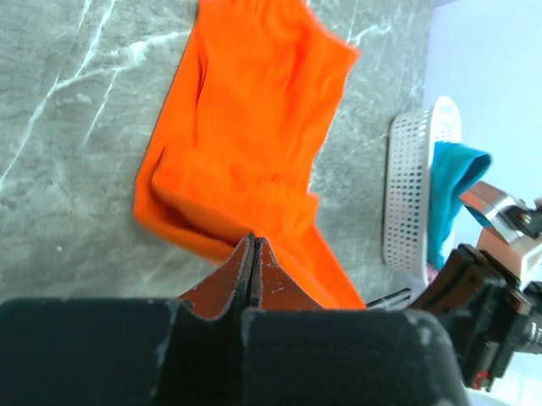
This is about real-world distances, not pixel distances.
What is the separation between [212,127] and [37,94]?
0.436ft

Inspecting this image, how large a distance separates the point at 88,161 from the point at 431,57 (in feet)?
2.83

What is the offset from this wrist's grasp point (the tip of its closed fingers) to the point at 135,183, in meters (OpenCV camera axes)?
(-0.094, -0.034, 0.098)

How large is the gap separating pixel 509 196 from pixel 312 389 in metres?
0.27

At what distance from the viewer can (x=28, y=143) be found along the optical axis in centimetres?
19.4

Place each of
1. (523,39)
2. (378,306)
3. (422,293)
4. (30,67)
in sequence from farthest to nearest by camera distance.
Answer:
(523,39), (378,306), (422,293), (30,67)

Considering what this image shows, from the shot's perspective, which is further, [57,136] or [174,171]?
[174,171]

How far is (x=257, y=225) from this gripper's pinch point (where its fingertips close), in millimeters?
185

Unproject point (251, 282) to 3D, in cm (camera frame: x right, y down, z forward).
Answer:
(-0.5, 2.2, 9.3)

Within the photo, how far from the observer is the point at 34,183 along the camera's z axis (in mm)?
198

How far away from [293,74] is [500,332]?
1.027 feet

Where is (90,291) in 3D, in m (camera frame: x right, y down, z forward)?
(-0.124, 0.060, 0.228)

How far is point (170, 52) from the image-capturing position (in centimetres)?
26.1

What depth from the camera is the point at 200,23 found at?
277mm

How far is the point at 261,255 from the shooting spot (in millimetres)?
116

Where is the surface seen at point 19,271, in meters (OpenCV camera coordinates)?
(-0.149, 0.039, 0.195)

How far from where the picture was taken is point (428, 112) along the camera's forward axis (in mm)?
579

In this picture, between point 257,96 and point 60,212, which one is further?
point 257,96

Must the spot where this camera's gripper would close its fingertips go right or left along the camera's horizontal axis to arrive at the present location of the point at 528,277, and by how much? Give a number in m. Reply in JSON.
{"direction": "right", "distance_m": 0.202}

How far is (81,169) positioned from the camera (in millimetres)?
218

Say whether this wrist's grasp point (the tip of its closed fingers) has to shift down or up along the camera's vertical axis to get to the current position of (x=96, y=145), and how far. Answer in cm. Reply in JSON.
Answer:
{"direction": "up", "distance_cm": 5.8}

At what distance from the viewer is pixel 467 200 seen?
0.865ft

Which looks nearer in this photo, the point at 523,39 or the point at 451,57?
the point at 523,39

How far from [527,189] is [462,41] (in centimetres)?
37.7

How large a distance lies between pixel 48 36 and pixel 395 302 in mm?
742

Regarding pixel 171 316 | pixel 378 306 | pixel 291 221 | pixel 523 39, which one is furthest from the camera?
pixel 523 39

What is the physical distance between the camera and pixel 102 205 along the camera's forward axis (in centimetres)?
23.0
